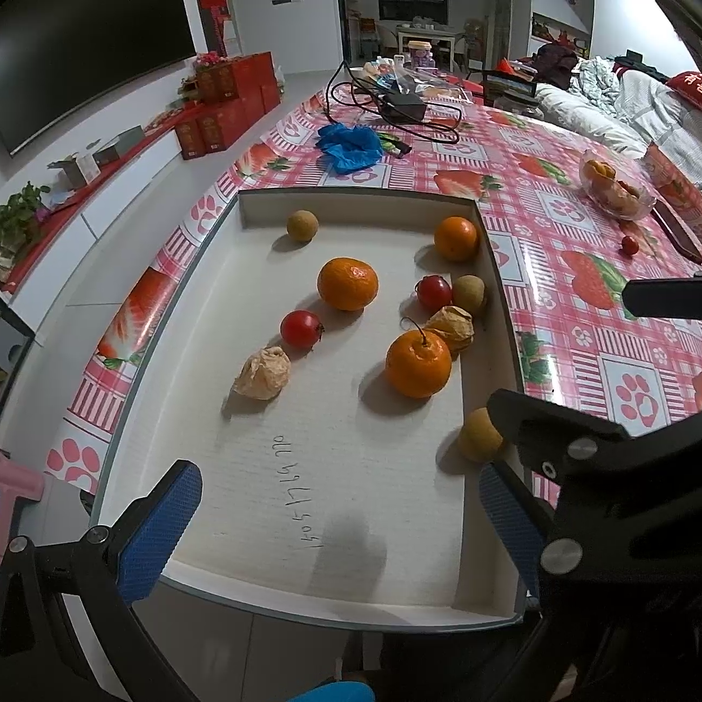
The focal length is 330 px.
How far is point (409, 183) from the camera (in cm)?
30.6
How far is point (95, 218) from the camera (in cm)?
112.5
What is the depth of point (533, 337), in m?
0.200
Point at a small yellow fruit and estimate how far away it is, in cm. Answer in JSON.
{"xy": [478, 442], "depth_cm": 14.8}
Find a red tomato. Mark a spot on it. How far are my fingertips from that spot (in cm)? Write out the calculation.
Where the fingertips would meet: pixel (339, 455), depth ≈ 13.1 cm
Red tomato: pixel (301, 330), depth ≈ 18.8 cm
Ahead = object depth − fingertip depth = 18.8 − 13.1 = 5.7 cm
Right of the fingertips ≈ -2.2 cm
Down from the fingertips ≈ -5.7 cm
Straight-line distance = √(ahead² + right² + down²) = √(5.7² + (-2.2)² + (-5.7)²) = 8.4 cm
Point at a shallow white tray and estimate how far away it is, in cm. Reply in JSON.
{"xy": [376, 532], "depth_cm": 14.6}
